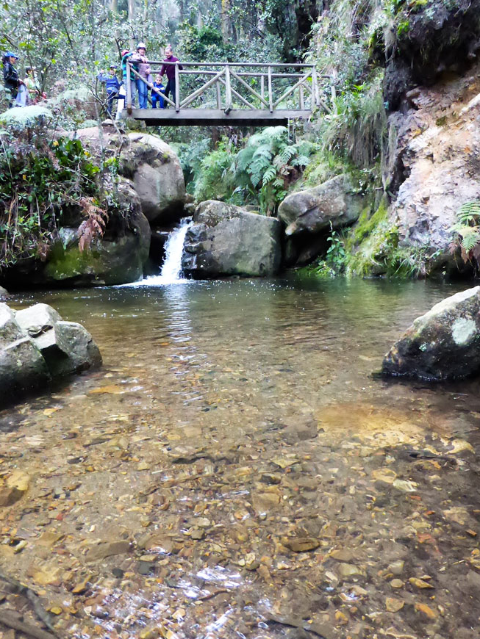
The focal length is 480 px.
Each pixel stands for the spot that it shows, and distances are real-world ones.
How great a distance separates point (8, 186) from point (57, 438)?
7.59 m

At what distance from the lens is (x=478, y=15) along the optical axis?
302 inches

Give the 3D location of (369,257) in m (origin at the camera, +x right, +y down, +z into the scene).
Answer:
(2.44, -1.17, 9.03)

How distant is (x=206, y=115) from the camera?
11.9m

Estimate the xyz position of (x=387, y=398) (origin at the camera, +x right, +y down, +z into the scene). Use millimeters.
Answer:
(822, 440, 2645)

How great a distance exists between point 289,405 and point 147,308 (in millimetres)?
3945

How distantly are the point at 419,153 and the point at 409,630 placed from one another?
871 centimetres

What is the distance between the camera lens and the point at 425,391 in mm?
2731

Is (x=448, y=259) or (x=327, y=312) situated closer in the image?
(x=327, y=312)

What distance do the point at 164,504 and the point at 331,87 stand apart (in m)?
13.0

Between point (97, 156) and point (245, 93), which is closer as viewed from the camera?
point (97, 156)

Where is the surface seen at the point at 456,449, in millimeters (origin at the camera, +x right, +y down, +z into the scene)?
(921, 553, 2022)

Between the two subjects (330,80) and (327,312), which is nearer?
(327,312)

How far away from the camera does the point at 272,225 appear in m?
10.4

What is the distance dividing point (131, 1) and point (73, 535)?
105ft

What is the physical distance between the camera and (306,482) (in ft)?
5.91

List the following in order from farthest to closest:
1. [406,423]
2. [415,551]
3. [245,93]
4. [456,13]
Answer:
1. [245,93]
2. [456,13]
3. [406,423]
4. [415,551]

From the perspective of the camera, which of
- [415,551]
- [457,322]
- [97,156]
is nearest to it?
[415,551]

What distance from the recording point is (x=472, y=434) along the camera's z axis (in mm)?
2155

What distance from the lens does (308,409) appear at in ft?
8.31

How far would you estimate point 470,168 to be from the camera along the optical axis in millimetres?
7888

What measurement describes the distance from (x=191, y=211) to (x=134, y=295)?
5576mm

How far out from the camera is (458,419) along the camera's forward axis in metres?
2.32
